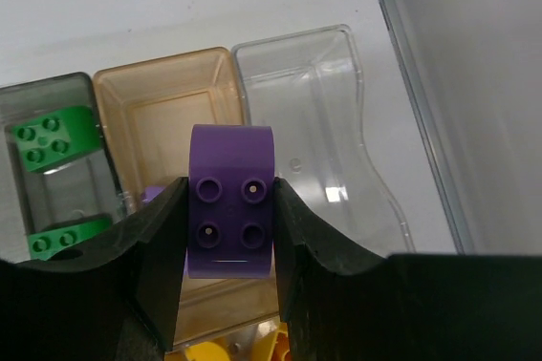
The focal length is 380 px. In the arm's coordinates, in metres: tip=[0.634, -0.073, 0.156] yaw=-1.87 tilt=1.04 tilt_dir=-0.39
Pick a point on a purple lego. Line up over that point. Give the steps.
Purple lego: pixel (230, 189)
Going straight down, the gripper lands at: (230, 186)
Error right in the picture ~ -0.001 m
Error up in the picture ~ -0.001 m
Picture right, in the arm's axes = (cos(yaw), sin(yaw)) = (cos(-1.87), sin(-1.87)) = (-0.295, -0.956)
Picture up, in the arm's axes = (-sin(yaw), cos(yaw)) = (0.956, -0.295)
Move = error right * picture right + error up * picture up = -0.001 * (-0.295, -0.956) + (-0.001) * (0.956, -0.295) = (-0.001, 0.001) m
New position = tip + move = (0.634, -0.073) + (-0.001, 0.001) = (0.633, -0.072) m
Length of the move = sqrt((-0.001)**2 + 0.001**2) = 0.001 m
Lined up already (within 0.02 m)? 0.001 < 0.02, so yes
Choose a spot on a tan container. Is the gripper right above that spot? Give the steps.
Tan container: pixel (165, 108)
Going straight down, the gripper lands at: (230, 186)
Error right in the picture ~ -0.036 m
Error up in the picture ~ 0.061 m
Picture right, in the arm's axes = (cos(yaw), sin(yaw)) = (cos(-1.87), sin(-1.87)) = (-0.295, -0.956)
Picture up, in the arm's axes = (-sin(yaw), cos(yaw)) = (0.956, -0.295)
Move = error right * picture right + error up * picture up = -0.036 * (-0.295, -0.956) + 0.061 * (0.956, -0.295) = (0.069, 0.016) m
New position = tip + move = (0.634, -0.073) + (0.069, 0.016) = (0.703, -0.057) m
Length of the move = sqrt(0.069**2 + 0.016**2) = 0.071 m
Lined up (within 0.02 m)? 0.071 >= 0.02, so no
